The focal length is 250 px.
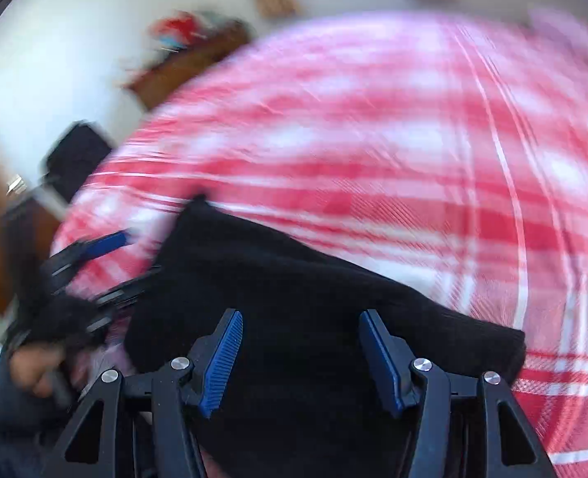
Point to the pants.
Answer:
[297,284]

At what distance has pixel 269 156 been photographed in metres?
0.29

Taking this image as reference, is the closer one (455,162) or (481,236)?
(481,236)

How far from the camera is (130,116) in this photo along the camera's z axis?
1757 millimetres

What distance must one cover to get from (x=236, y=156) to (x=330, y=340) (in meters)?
0.26

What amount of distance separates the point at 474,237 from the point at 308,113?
27.0cm

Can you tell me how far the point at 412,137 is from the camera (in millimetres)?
222

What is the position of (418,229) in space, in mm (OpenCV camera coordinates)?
(87, -7, 163)

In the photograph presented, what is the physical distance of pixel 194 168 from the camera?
0.34 m

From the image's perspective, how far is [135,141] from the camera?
559 millimetres

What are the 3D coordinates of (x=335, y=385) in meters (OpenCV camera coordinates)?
(0.022, 0.077, 0.117)

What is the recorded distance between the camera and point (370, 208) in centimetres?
18.8

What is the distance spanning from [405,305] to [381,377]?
0.06 metres

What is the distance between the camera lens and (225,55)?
187.3 centimetres

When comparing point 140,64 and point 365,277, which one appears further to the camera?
point 140,64

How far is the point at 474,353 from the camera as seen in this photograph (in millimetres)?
94

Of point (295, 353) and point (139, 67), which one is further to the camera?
point (139, 67)

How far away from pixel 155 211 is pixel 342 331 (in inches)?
11.58
